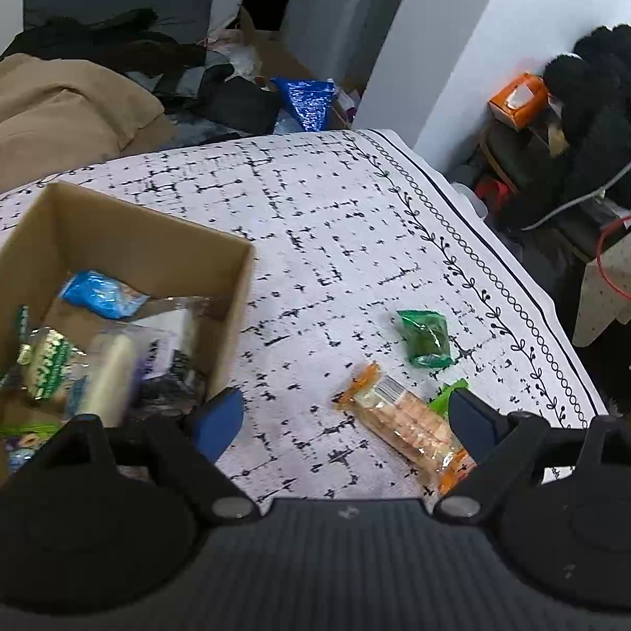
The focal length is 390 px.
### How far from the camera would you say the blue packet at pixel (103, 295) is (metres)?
approx. 0.230 m

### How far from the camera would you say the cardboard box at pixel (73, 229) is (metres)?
approx. 0.212 m

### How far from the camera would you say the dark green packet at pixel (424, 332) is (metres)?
approx. 0.298 m

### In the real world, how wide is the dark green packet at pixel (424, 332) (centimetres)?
approx. 3.3 cm

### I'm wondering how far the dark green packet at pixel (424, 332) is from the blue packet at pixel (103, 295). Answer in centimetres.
approx. 24.0 cm

